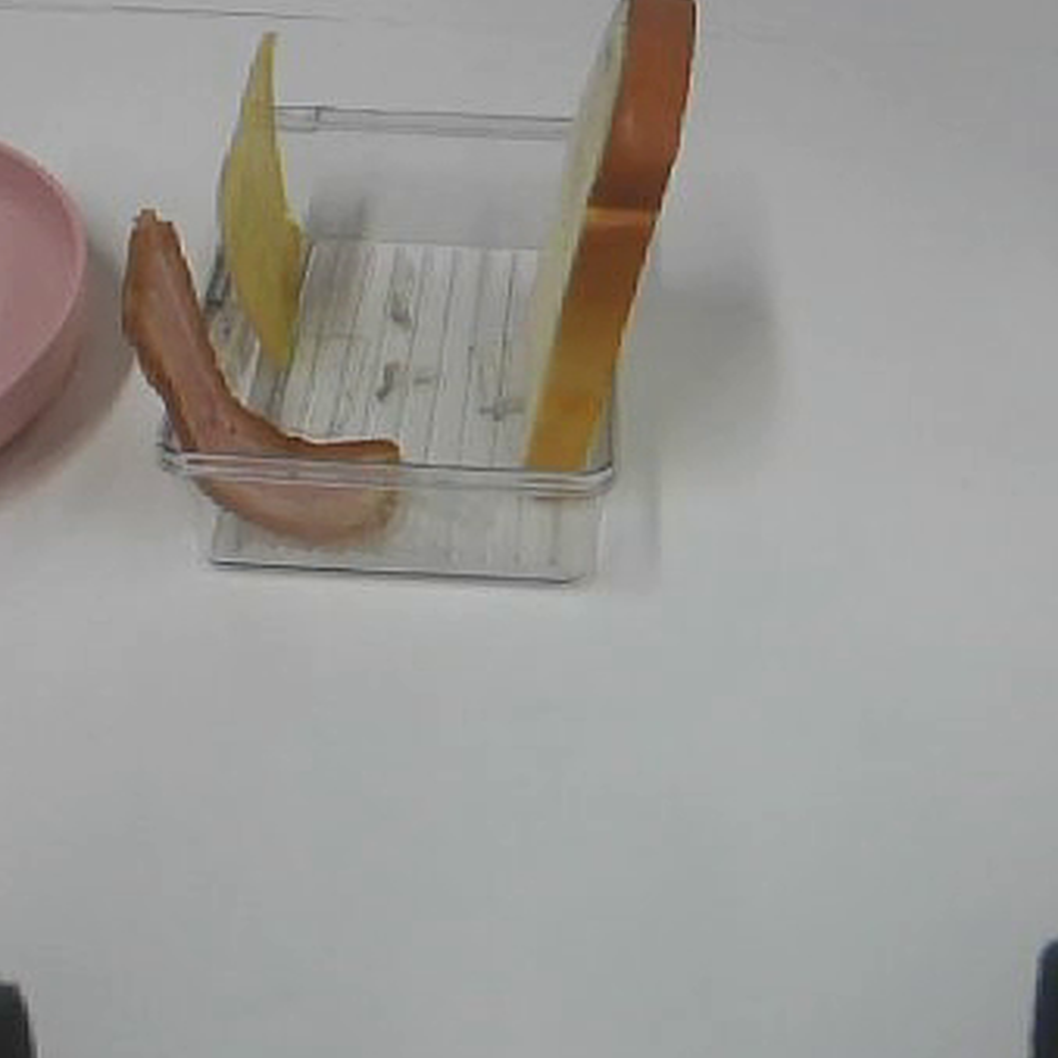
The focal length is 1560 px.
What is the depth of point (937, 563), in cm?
48.7
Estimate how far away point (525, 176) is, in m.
0.570
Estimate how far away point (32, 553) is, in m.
0.487
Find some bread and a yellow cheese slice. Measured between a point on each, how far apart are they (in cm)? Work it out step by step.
Bread: at (631, 104), depth ≈ 42.2 cm
Yellow cheese slice: at (257, 229), depth ≈ 52.4 cm
Gap in the image plane ≈ 11.8 cm
Depth gap = 52.4 − 42.2 = 10.2 cm
Straight-line distance = √(gap in the image plane² + depth gap²) = √(11.8² + 10.2²) = 15.6 cm
